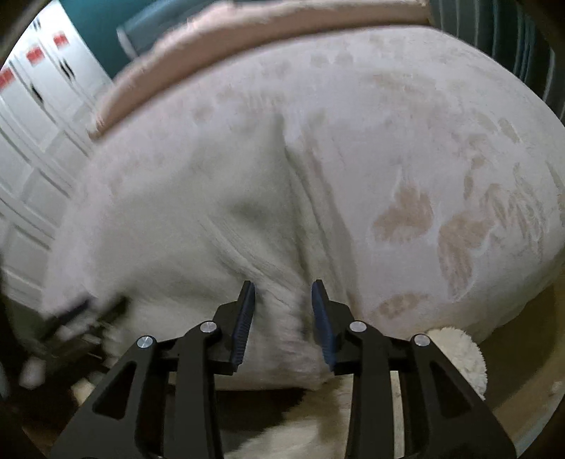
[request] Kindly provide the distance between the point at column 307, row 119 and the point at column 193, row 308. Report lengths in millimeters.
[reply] 271 millimeters
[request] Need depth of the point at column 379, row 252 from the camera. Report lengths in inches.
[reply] 7 inches
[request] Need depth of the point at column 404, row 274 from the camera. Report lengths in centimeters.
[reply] 16 centimeters
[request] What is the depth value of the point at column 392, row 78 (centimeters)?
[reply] 29 centimeters
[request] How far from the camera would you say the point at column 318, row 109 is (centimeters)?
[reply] 28 centimeters
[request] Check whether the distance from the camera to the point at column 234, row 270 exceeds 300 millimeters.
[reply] no
